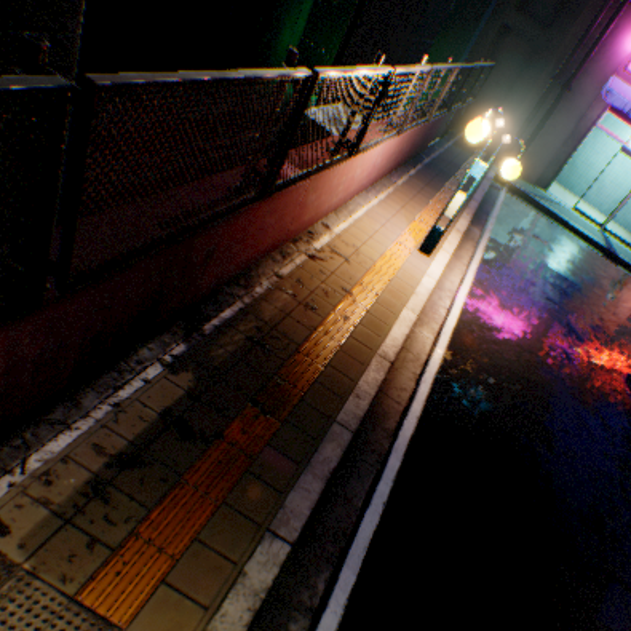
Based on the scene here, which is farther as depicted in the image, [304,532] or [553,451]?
[553,451]

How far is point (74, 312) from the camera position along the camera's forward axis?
3.35 m

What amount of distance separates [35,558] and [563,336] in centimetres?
905

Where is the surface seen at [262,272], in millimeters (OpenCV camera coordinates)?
(-576, -460, 6140)

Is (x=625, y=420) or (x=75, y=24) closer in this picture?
(x=75, y=24)

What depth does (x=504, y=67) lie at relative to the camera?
1804 centimetres

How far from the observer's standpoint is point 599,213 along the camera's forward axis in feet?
65.6

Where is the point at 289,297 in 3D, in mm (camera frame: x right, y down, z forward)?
(-262, -167, 6013)

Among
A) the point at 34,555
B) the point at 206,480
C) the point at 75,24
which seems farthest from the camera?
the point at 75,24

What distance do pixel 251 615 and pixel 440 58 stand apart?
5499 centimetres

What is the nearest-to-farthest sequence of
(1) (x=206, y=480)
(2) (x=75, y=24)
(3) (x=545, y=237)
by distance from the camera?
(1) (x=206, y=480) < (2) (x=75, y=24) < (3) (x=545, y=237)

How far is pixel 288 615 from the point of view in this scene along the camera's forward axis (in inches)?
132

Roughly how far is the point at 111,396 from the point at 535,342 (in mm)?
7074

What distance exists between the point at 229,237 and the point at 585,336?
802 centimetres

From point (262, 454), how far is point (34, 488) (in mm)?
1564

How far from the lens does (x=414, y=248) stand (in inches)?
345

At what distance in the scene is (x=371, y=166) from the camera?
8921mm

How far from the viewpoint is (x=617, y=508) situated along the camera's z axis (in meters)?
5.86

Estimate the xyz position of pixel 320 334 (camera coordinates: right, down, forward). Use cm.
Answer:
(8, 24, 570)

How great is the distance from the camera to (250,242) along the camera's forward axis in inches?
218

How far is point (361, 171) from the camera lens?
8.46 meters

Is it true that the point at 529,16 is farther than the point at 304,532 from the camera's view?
Yes

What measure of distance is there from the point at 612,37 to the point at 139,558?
60.2 ft
